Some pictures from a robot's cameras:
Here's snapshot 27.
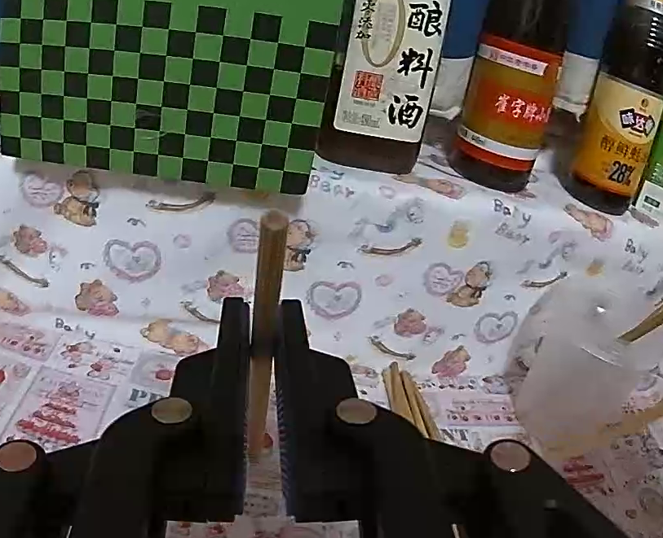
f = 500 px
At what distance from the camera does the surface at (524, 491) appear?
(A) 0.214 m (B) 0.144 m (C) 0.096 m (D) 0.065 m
(D) 0.065 m
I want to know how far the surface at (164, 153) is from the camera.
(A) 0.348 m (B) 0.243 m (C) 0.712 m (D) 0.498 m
(B) 0.243 m
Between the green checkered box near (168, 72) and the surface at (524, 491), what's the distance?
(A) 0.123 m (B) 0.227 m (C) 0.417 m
(B) 0.227 m
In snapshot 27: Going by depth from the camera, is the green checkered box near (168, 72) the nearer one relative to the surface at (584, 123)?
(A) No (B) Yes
(B) Yes
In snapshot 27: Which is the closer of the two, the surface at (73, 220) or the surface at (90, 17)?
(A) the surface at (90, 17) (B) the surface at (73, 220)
(A) the surface at (90, 17)
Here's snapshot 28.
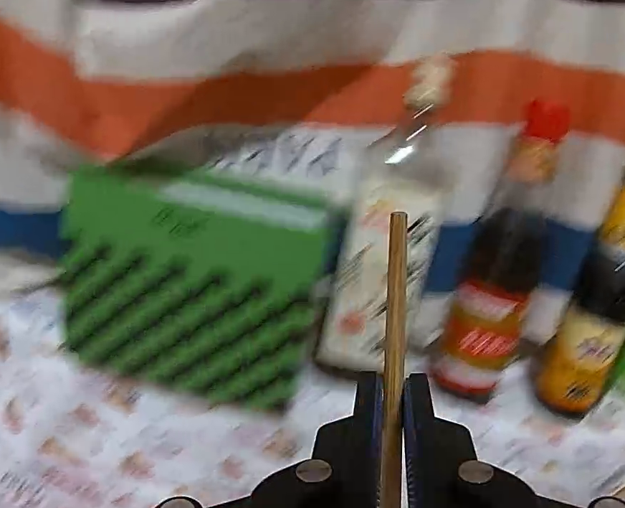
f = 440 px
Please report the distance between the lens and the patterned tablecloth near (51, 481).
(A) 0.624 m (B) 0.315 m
(B) 0.315 m
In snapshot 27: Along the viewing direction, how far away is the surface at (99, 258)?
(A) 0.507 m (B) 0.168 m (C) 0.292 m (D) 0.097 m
(C) 0.292 m
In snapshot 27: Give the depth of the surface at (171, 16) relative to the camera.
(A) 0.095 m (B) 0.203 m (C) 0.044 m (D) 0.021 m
(B) 0.203 m
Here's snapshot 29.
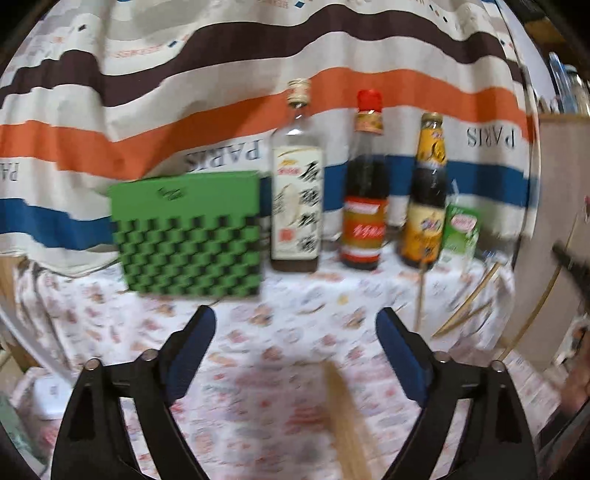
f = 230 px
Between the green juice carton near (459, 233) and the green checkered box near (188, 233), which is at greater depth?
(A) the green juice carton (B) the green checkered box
(A) the green juice carton
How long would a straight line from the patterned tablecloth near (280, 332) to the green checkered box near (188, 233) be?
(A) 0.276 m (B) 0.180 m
(B) 0.180 m
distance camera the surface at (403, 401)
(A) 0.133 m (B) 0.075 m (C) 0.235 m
(C) 0.235 m
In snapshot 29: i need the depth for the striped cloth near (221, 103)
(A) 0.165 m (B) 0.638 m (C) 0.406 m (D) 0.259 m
(D) 0.259 m
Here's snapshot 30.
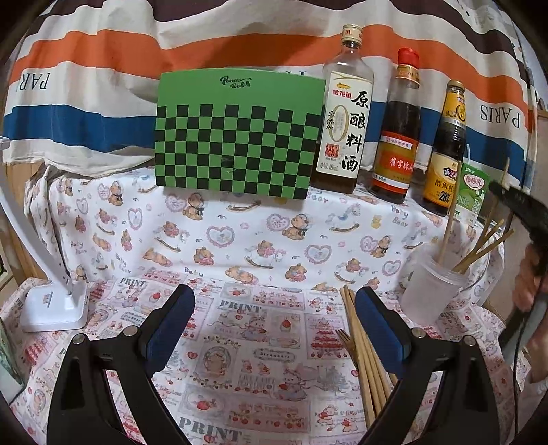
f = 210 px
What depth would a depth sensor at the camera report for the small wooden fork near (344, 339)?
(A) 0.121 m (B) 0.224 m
(B) 0.224 m
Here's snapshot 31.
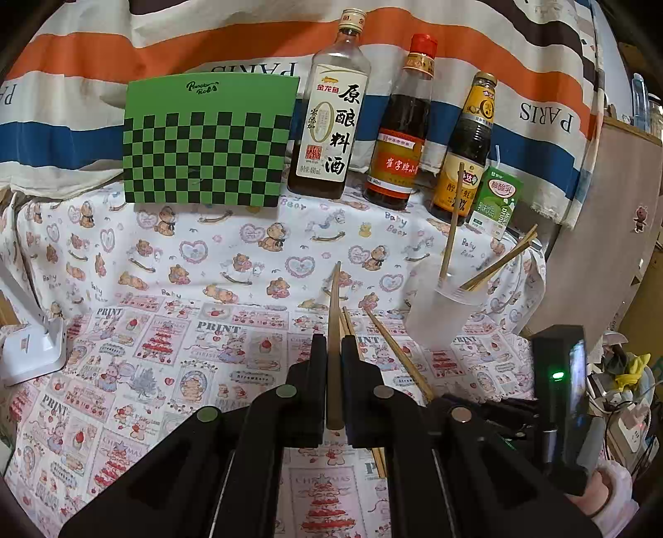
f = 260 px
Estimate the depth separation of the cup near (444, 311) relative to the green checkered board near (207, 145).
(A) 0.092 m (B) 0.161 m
(A) 0.092 m
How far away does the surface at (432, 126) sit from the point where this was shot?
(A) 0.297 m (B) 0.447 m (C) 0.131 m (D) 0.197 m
(A) 0.297 m
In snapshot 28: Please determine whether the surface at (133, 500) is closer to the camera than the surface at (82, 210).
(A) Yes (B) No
(B) No
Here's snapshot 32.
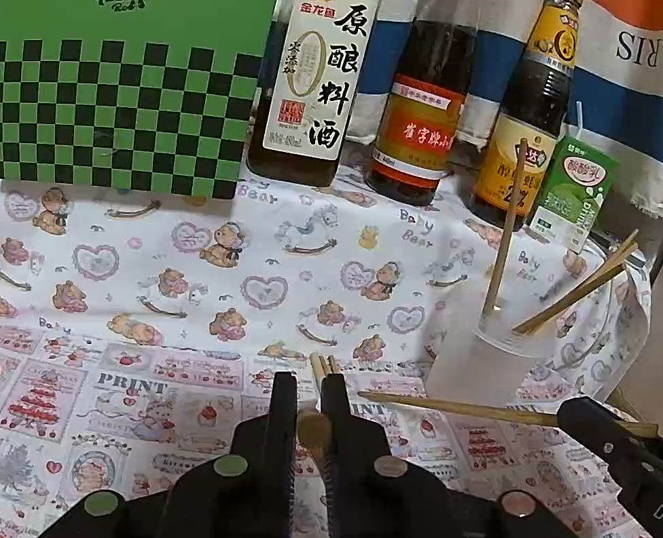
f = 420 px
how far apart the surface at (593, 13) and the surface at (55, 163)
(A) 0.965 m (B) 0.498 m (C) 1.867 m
(B) 0.498 m
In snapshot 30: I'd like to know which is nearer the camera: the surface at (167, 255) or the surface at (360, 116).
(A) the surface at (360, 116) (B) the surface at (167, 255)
(A) the surface at (360, 116)
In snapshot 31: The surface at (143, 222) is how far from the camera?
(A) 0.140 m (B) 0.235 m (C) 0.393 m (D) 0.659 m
(B) 0.235 m
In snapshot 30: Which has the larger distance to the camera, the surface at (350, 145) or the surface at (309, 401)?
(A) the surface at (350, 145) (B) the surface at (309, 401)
(A) the surface at (350, 145)
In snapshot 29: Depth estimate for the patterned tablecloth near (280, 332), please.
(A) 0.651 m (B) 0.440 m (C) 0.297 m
(C) 0.297 m
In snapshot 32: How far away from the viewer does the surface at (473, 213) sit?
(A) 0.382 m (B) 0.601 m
(A) 0.382 m
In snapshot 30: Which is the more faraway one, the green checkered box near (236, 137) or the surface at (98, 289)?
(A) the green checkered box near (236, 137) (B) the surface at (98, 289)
(B) the surface at (98, 289)
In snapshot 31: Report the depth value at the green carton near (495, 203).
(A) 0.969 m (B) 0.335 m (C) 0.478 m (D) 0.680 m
(B) 0.335 m
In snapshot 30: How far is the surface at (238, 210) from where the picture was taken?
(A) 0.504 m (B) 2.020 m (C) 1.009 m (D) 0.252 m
(D) 0.252 m
